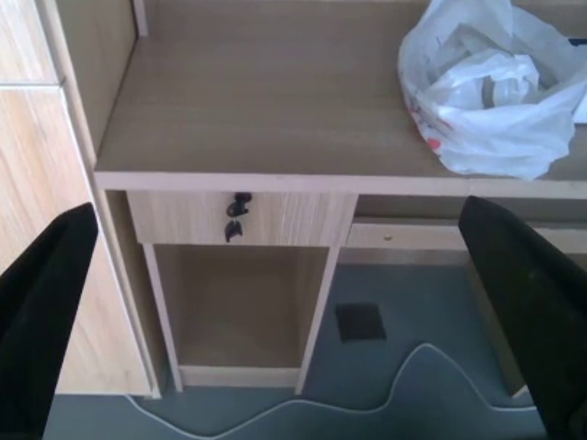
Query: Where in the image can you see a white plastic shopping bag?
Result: x=492, y=84
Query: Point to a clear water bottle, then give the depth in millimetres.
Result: I can't tell, because I don't see any clear water bottle.
